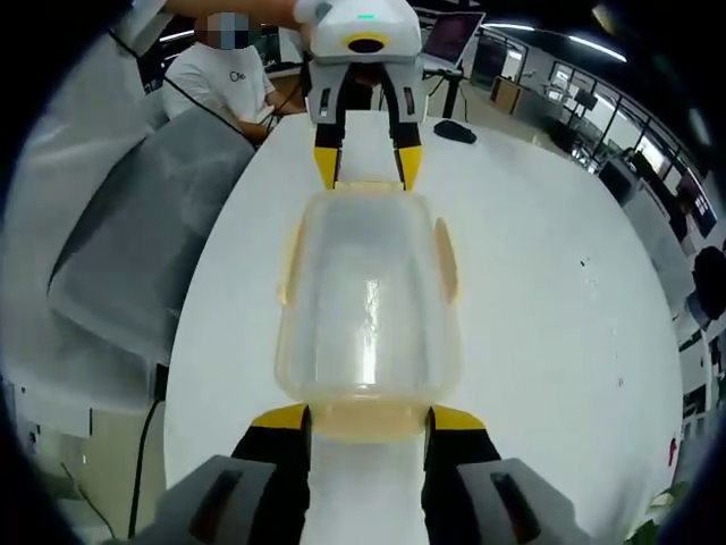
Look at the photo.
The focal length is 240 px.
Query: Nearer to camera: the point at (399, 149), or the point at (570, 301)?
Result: The point at (399, 149).
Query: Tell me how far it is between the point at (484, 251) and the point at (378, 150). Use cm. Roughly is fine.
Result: 27 centimetres.
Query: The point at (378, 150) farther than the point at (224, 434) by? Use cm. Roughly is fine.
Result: 22 centimetres.
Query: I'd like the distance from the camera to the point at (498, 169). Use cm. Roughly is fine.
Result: 39 centimetres.
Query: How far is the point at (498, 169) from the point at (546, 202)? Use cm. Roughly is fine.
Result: 12 centimetres.
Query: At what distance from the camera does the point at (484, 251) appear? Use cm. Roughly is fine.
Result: 28 centimetres.
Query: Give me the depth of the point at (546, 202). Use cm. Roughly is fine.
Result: 35 centimetres.
